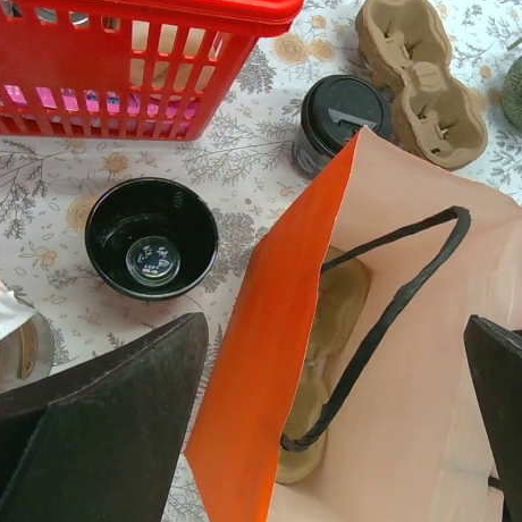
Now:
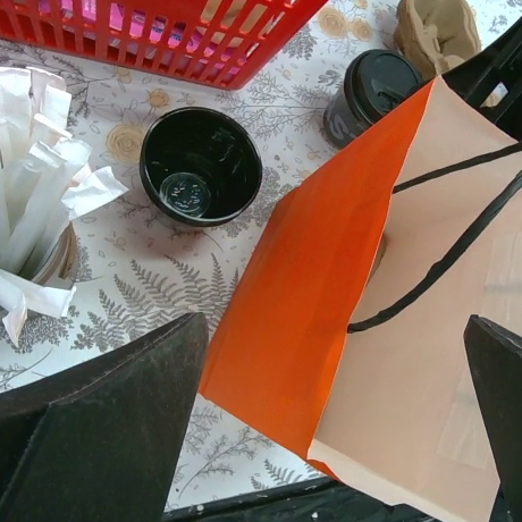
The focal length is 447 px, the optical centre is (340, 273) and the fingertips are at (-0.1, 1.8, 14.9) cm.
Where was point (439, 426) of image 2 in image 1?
[428, 496]
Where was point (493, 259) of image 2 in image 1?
[469, 302]
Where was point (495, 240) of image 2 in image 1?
[470, 279]
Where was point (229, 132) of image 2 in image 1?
[179, 194]
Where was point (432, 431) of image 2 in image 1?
[422, 502]
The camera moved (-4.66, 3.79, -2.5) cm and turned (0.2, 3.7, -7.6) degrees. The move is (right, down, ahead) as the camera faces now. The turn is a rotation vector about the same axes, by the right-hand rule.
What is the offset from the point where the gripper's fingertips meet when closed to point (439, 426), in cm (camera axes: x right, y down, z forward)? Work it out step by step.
Same point in image 1: (428, 496)
Lens distortion: small
With the camera's turn undone = (428, 496) rotated by (-0.2, -3.7, 7.6) degrees = (369, 504)
Shift in y = 504 − 426 = 78 px
Pixels from centre = 504 − 273 = 231 px
Depth = (focal length × move down − pixels from centre × move ahead) ÷ shift = (447 × 3.79 − 231 × (-2.5)) ÷ 78 = (1694.13 − (-577.5)) ÷ 78 = 2271.63 ÷ 78 = 29.1 cm
Right of the camera = (x − centre x) × depth ÷ focal length = (439 − 340) × 29.1 ÷ 447 = 6.4 cm
Down from the camera = (y − centre y) × depth ÷ focal length = (426 − 273) × 29.1 ÷ 447 = 10.0 cm
Offset = (right, down, depth) − fingertips = (6.4, 10.0, 29.1) − (-0.1, 1.8, 14.9) = (6.5, 8.2, 14.2) cm
If I closed now, would that point be between the fingertips? no
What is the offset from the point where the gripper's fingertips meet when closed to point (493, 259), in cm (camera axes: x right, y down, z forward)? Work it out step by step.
Same point in image 1: (469, 302)
Lens distortion: small
With the camera's turn undone = (469, 302) rotated by (-0.2, -3.7, 7.6) degrees = (433, 318)
Shift in x = 433 − 493 = -60 px
Pixels from centre = 433 − 340 = 93 px
Depth = (focal length × move right − pixels from centre × move ahead) ÷ shift = (447 × (-4.66) − 93 × (-2.5)) ÷ (-60) = (-2083.02 − (-232.5)) ÷ (-60) = -1850.52 ÷ (-60) = 30.8 cm
Right of the camera = (x − centre x) × depth ÷ focal length = (493 − 340) × 30.8 ÷ 447 = 10.5 cm
Down from the camera = (y − centre y) × depth ÷ focal length = (259 − 273) × 30.8 ÷ 447 = -1.0 cm
Offset = (right, down, depth) − fingertips = (10.5, -1.0, 30.8) − (-0.1, 1.8, 14.9) = (10.6, -2.8, 15.9) cm
If I closed now, would that point be between the fingertips? no
